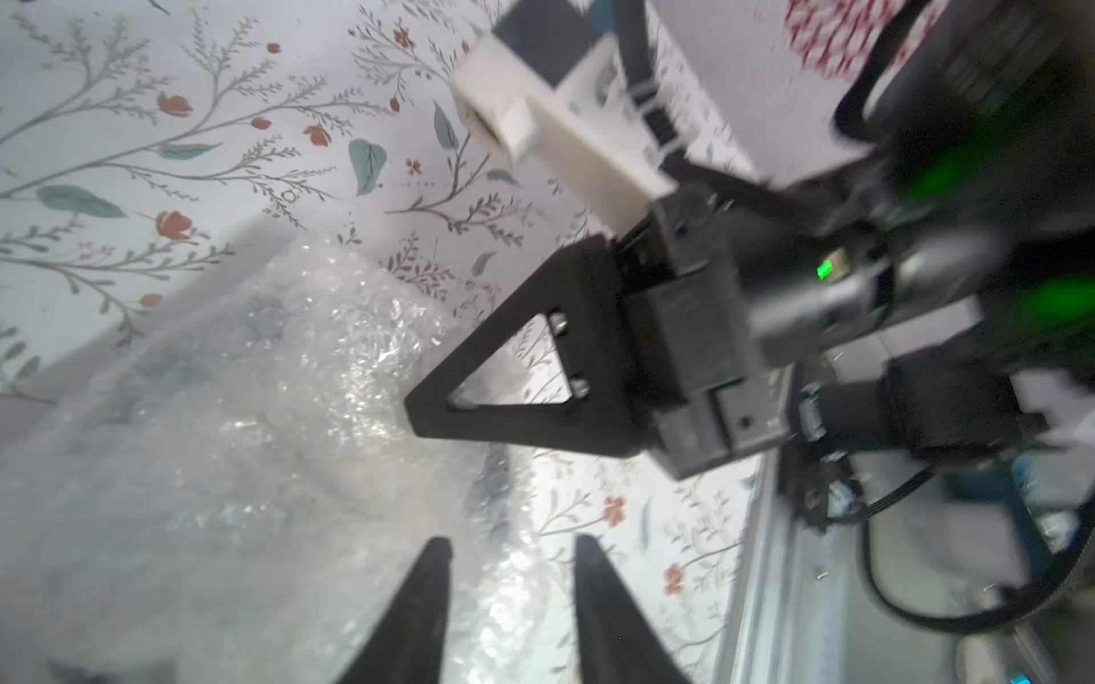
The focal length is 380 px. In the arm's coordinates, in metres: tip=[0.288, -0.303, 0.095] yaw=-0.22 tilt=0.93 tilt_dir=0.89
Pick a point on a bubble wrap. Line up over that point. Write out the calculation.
Bubble wrap: at (226, 500)
Spot straight below the gripper: (431, 523)
Gap right in the image ≈ -0.073 m
Gap up in the image ≈ 0.010 m
Image right, in the arm's axes = (cos(yaw), sin(yaw)) = (cos(-0.22), sin(-0.22)) = (0.976, -0.218)
Image up, in the arm's axes = (-sin(yaw), cos(yaw)) = (0.218, 0.976)
Move = gap right · image right + gap up · image up = -0.073 · (0.976, -0.218) + 0.010 · (0.218, 0.976) = (-0.069, 0.026) m
Target = tip + move = (0.288, -0.303) + (-0.069, 0.026) = (0.219, -0.277) m
Length of the move = √((-0.069)² + 0.026²) = 0.074 m
Lined up already (within 0.02 m)? 0.074 ≥ 0.02, so no
